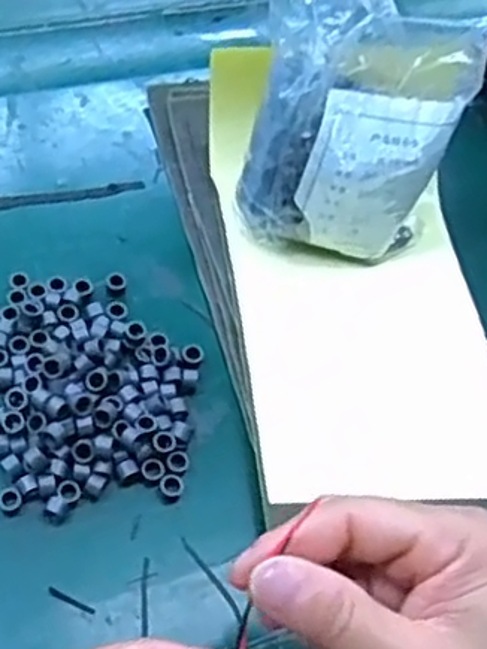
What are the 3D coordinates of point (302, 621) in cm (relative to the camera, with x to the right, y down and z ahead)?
(1.6, 8.8, 26.9)

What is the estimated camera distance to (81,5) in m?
0.554

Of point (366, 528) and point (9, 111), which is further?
point (9, 111)

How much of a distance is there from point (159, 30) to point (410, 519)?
37.1 centimetres

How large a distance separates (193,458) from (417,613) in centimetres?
14.5

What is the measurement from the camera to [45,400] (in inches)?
15.33

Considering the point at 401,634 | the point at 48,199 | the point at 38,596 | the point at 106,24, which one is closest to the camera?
the point at 401,634

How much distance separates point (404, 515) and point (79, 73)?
1.124ft

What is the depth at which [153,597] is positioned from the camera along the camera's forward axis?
0.368 meters

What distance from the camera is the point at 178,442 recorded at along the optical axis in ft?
1.299

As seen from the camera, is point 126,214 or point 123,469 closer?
point 123,469

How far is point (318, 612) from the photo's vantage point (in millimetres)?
269

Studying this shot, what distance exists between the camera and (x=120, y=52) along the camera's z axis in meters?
0.534

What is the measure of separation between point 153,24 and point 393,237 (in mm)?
208

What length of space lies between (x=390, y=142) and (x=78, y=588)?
0.240 meters

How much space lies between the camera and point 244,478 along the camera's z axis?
15.86 inches

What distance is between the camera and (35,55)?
519 mm

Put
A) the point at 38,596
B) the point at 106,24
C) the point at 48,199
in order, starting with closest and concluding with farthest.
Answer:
the point at 38,596
the point at 48,199
the point at 106,24

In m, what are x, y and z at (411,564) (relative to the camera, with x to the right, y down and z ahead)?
(0.051, 0.075, 0.289)

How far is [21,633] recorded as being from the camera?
350mm

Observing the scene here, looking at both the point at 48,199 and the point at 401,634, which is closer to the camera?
the point at 401,634

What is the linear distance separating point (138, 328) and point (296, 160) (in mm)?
107

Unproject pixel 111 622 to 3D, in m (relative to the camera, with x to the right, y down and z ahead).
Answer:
(-0.054, 0.122, 0.359)
